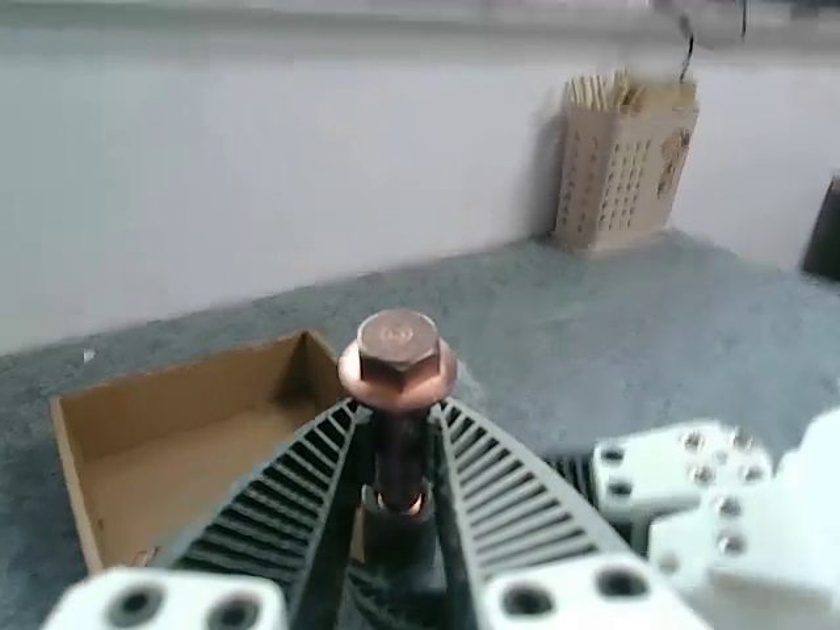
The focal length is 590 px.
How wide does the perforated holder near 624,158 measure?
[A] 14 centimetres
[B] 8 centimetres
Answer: [A] 14 centimetres
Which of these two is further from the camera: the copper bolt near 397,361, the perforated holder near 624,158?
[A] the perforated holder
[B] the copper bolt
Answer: [A] the perforated holder
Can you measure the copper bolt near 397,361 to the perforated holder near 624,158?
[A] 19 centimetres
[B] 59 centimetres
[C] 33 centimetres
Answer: [B] 59 centimetres
